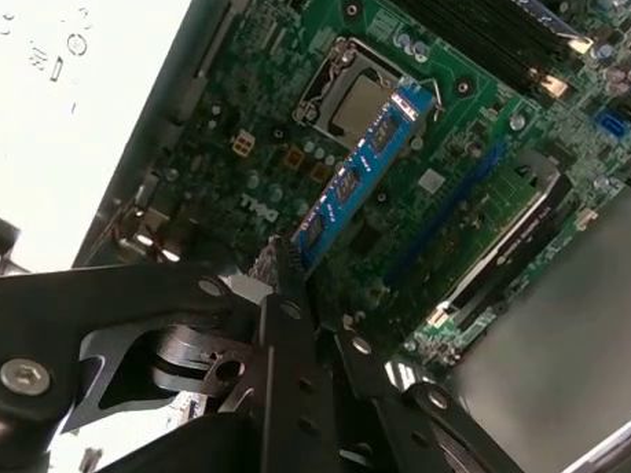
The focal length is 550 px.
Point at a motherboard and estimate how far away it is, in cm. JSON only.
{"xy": [556, 95], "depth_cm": 28.2}
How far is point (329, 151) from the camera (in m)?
0.319
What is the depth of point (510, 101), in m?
0.302
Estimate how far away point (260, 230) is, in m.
0.351
